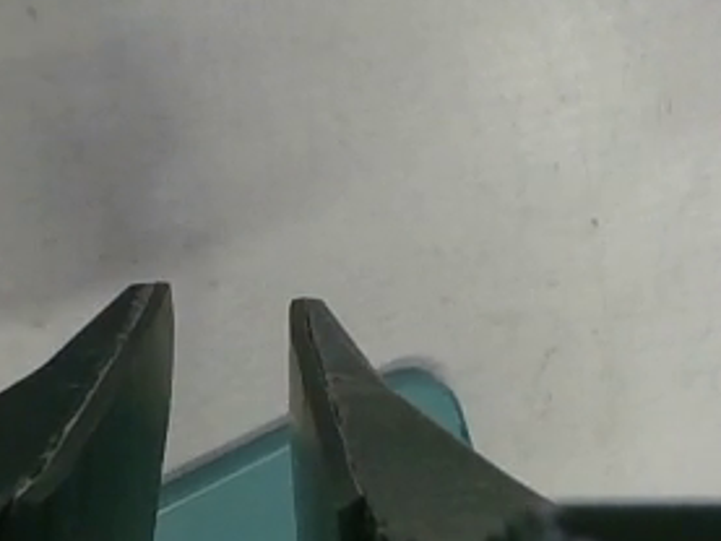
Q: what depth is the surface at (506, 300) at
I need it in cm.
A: 23.9 centimetres
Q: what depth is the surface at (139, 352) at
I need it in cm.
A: 11.8 centimetres
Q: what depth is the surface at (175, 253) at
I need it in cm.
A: 20.2 centimetres
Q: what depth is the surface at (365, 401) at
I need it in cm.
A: 10.2 centimetres
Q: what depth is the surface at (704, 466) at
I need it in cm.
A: 28.3 centimetres
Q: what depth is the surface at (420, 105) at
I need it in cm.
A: 21.4 centimetres
